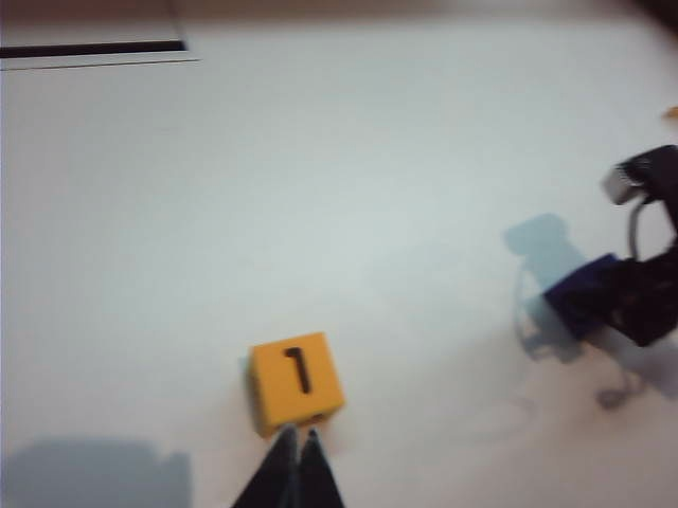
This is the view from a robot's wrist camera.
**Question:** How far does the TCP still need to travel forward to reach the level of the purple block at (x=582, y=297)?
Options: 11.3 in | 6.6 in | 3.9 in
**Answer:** 11.3 in

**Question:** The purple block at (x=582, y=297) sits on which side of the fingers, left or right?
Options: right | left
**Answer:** right

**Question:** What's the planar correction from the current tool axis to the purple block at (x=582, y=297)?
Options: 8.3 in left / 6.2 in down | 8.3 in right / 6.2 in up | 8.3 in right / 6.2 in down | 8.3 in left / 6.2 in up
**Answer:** 8.3 in right / 6.2 in down

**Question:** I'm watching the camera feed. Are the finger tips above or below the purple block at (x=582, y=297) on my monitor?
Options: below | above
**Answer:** below

